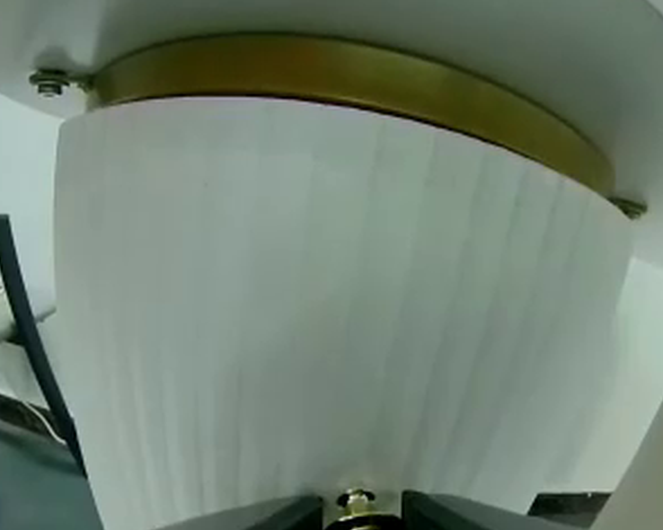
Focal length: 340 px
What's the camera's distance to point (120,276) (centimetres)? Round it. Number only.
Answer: 10
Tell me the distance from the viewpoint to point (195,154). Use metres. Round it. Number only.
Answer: 0.09
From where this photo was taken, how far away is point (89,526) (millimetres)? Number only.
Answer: 549
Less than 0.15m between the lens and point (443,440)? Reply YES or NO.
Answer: YES
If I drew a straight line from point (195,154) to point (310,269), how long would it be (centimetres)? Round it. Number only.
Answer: 4
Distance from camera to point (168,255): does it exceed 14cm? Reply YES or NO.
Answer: NO
